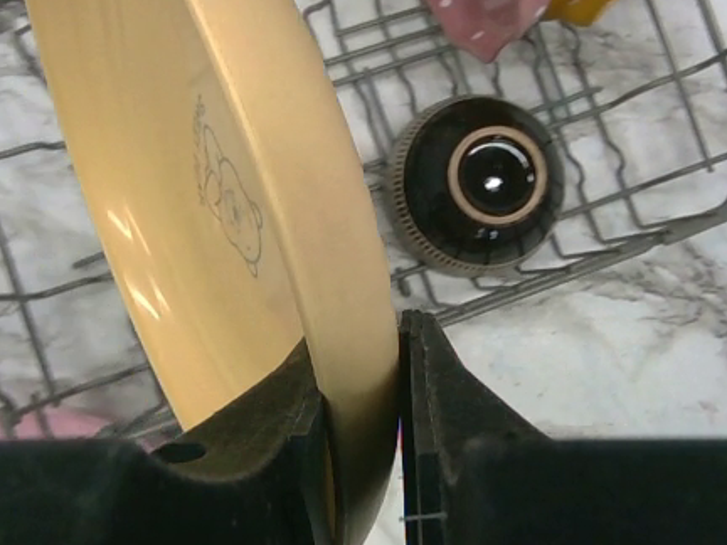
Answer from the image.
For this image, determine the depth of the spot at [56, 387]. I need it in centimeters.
About 40.6cm.

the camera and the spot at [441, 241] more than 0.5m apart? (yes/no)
no

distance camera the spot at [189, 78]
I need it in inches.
7.7in from the camera.

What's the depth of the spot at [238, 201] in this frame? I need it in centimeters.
Its depth is about 19.2cm.

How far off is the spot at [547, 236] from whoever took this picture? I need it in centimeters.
Depth: 38.4cm.

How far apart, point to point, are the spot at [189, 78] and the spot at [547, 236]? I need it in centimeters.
25.0cm

